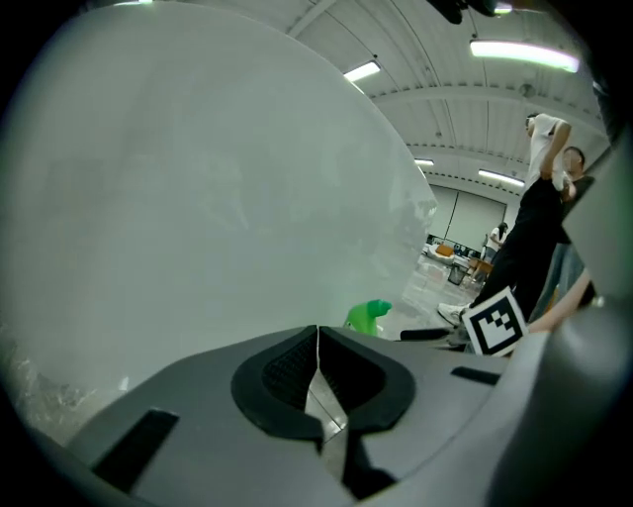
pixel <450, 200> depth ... 3978 mm
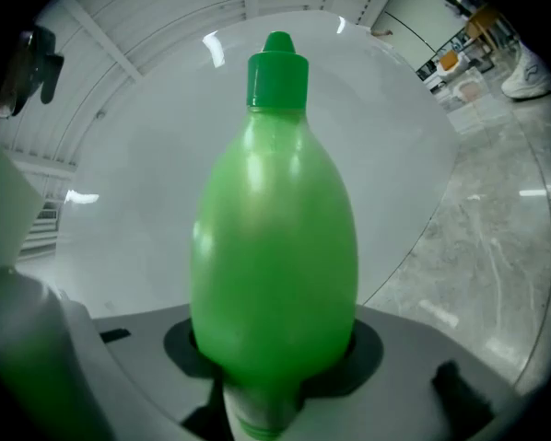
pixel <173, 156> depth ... 327 mm
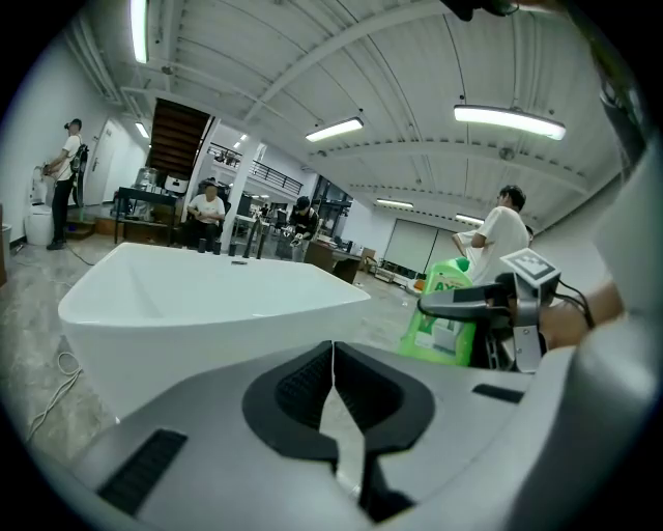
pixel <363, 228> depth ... 5453 mm
